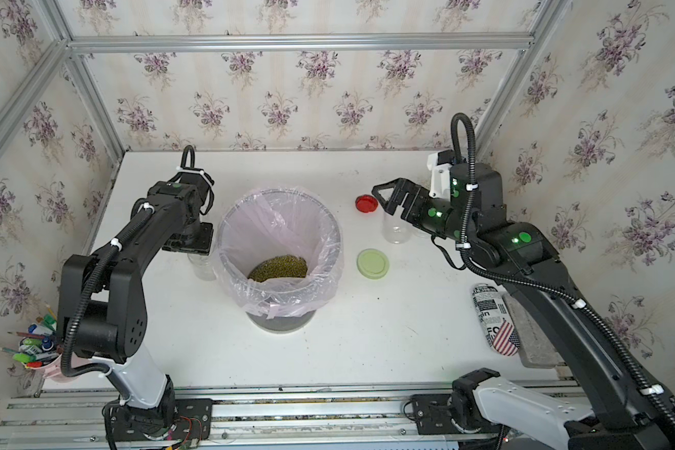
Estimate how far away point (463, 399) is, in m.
0.663
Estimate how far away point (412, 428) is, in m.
0.739
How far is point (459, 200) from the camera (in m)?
0.551
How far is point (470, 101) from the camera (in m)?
1.138
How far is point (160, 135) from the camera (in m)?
1.220
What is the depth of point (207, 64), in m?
1.043
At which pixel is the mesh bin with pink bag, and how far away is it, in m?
(279, 257), 0.952 m
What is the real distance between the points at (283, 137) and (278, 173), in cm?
13.1
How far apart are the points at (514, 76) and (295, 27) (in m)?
0.624
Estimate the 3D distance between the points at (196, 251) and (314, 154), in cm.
60.3
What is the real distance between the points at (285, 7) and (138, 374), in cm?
85.2
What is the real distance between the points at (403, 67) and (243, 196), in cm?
62.7
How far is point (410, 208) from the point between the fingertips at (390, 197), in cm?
10.9
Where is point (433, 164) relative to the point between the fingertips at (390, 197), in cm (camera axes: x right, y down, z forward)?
5.7, -6.0, -7.4
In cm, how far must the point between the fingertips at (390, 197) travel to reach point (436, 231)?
14.3
